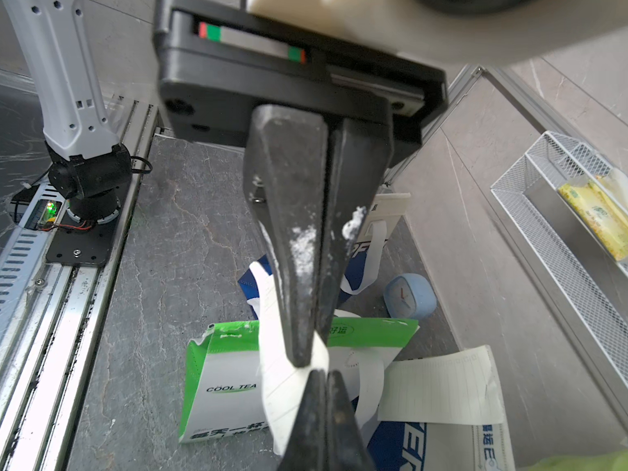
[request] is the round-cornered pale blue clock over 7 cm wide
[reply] Yes.
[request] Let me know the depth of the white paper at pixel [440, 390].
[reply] The range from the camera to the white paper at pixel [440, 390] is 30.9 cm.
